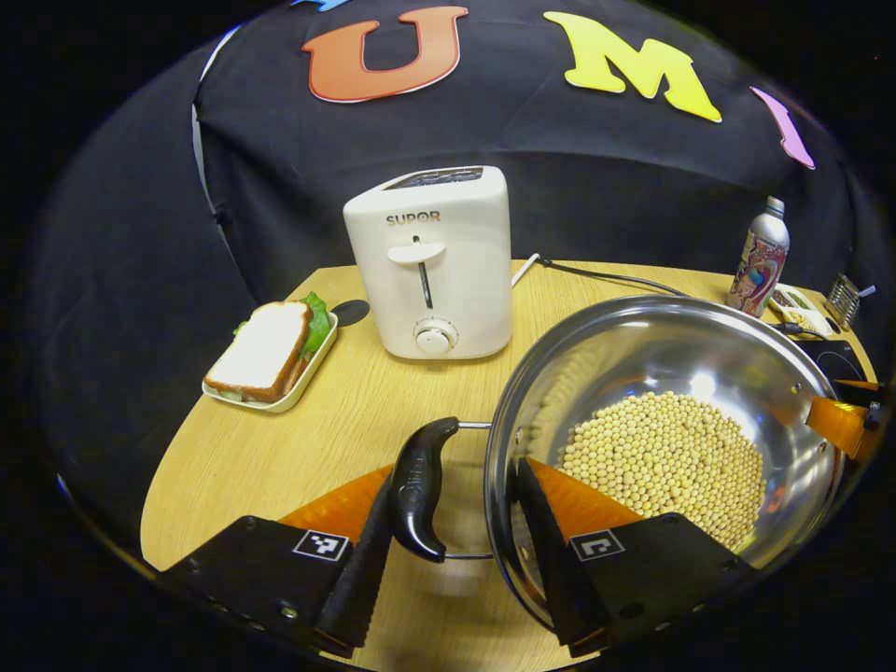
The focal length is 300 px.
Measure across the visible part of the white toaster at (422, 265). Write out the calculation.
Real span: about 10.6 cm
Opposite edges: (359, 271), (511, 258)
Span in the image = sqrt((511 - 359)^2 + (271 - 258)^2) = 153 px
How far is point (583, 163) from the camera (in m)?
0.379
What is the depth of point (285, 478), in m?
0.166
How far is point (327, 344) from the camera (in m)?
0.266
